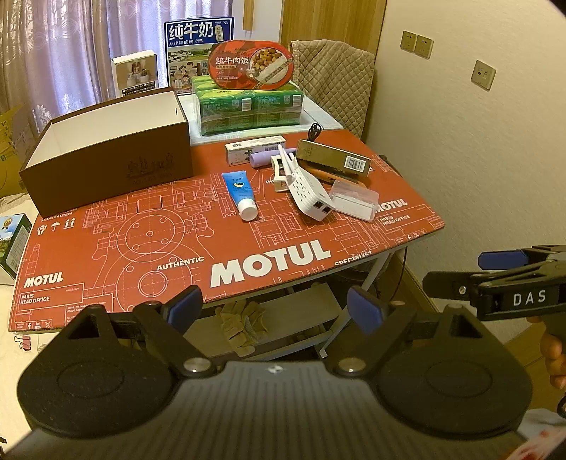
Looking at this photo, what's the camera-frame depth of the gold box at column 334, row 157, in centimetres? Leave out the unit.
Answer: 47.7
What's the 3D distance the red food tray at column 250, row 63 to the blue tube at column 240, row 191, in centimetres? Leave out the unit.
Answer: 35.8
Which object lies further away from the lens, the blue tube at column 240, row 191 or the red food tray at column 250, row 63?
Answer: red food tray
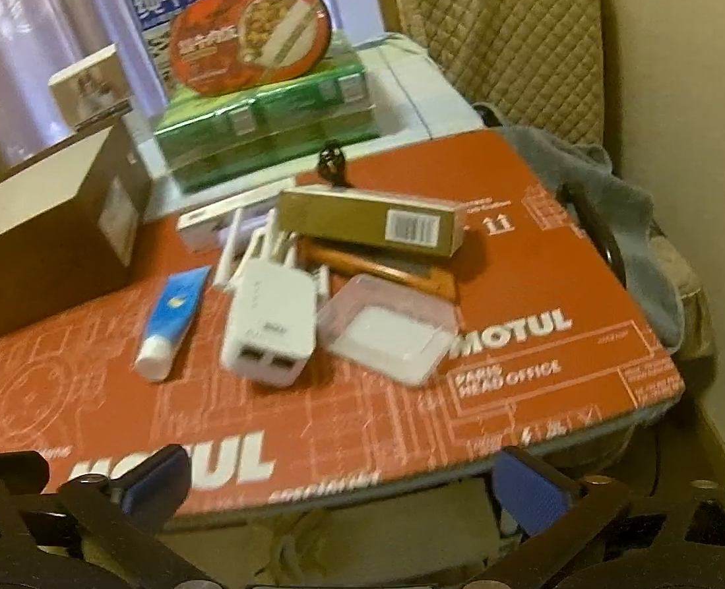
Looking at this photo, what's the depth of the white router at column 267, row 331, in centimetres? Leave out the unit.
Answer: 31.7
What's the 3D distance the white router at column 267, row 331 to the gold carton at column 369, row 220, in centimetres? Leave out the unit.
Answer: 11.8
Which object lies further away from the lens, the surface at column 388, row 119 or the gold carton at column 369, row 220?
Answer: surface at column 388, row 119
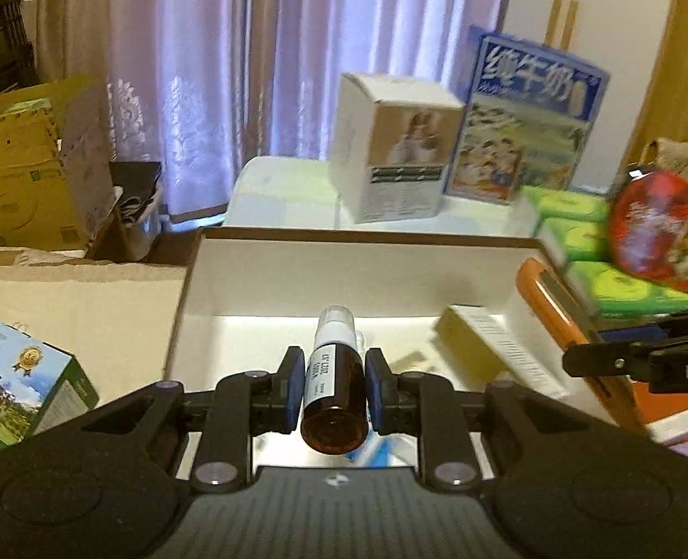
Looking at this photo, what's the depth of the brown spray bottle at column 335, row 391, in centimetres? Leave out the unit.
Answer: 11.7
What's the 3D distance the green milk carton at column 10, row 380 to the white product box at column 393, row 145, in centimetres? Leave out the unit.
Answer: 65.5
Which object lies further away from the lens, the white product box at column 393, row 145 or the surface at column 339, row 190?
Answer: surface at column 339, row 190
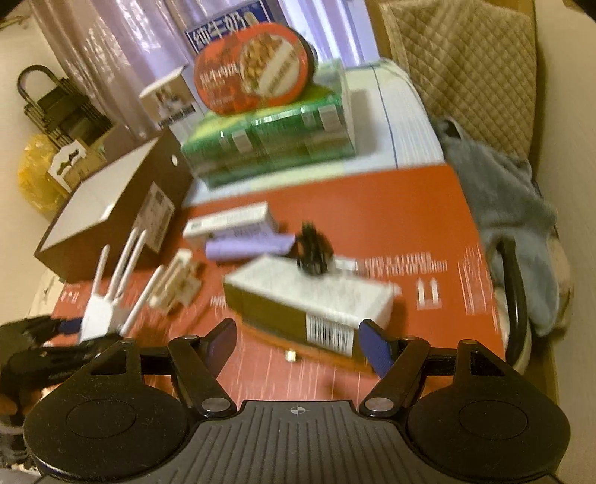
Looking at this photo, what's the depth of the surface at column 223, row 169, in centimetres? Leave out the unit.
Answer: 42.8
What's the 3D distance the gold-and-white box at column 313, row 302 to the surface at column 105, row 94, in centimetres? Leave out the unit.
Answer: 219.8
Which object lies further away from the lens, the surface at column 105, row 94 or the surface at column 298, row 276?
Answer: surface at column 105, row 94
